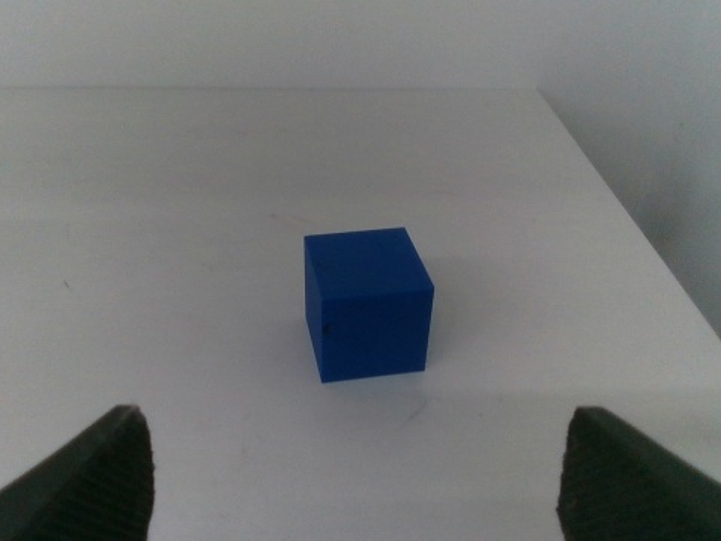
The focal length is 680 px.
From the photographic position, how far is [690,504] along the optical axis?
0.09 m

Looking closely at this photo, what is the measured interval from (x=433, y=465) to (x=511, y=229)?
0.646 ft

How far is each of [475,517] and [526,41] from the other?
18.53 inches

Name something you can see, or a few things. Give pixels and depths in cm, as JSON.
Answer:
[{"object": "blue cube", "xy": [364, 305], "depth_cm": 28.9}]

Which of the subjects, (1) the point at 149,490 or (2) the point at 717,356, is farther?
(2) the point at 717,356

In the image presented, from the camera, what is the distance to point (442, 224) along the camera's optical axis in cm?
43.4

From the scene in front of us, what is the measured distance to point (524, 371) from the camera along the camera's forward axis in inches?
12.76

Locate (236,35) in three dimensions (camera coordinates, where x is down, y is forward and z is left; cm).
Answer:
(-20.7, 59.5, 10.9)

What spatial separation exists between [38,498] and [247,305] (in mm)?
277

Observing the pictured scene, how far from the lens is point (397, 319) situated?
297 mm

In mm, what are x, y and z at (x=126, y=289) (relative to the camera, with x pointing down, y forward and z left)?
(10, 366, 129)

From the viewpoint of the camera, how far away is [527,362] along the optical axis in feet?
1.08

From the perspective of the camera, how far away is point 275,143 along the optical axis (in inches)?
20.79

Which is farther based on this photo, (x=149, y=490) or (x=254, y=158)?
(x=254, y=158)

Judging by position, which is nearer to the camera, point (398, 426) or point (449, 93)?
point (398, 426)

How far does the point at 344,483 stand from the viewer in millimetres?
267

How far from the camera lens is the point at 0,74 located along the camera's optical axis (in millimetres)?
606

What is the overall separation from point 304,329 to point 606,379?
0.473ft
